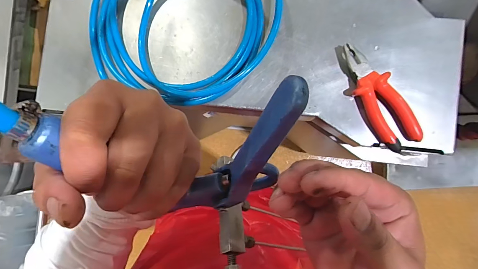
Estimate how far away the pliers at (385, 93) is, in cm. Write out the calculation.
Opposite edges: (343, 45), (401, 149)
Actual size across the line of sight ≈ 19.6 cm
Size in pixels = √((401 - 343)² + (149 - 45)²) = 119 px
Focal length ≈ 270 px
Distance = focal length × actual size / size in pixels = 270 × 19.6 / 119 = 44.5 cm
